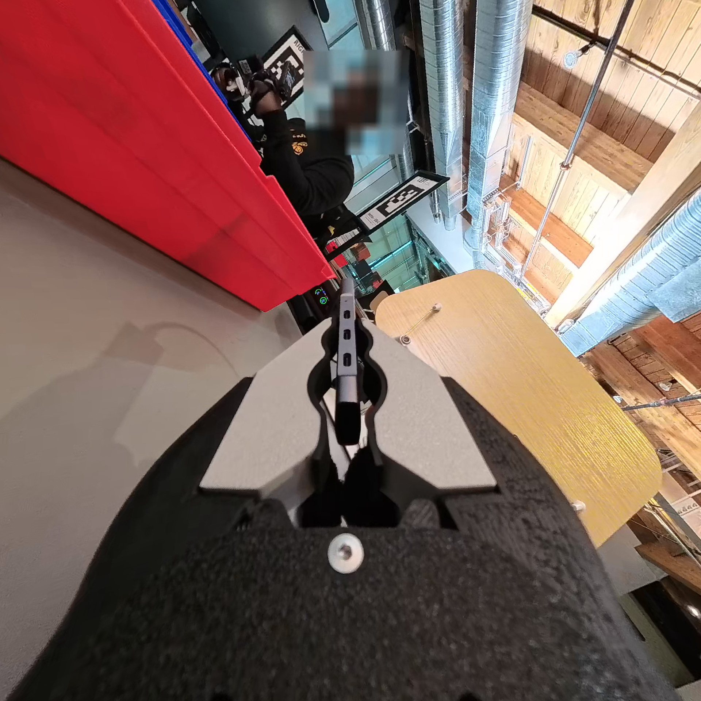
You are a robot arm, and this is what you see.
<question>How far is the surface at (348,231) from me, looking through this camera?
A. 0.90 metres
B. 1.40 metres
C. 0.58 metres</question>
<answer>B.</answer>
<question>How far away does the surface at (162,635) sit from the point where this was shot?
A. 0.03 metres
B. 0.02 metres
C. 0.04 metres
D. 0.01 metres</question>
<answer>C.</answer>
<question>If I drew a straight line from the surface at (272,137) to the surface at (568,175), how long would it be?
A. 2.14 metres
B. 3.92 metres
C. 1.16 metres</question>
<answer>B.</answer>
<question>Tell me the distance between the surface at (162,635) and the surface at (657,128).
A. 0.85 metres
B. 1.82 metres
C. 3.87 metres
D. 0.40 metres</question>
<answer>C.</answer>
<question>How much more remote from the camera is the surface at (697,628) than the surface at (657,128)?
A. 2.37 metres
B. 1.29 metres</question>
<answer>A.</answer>
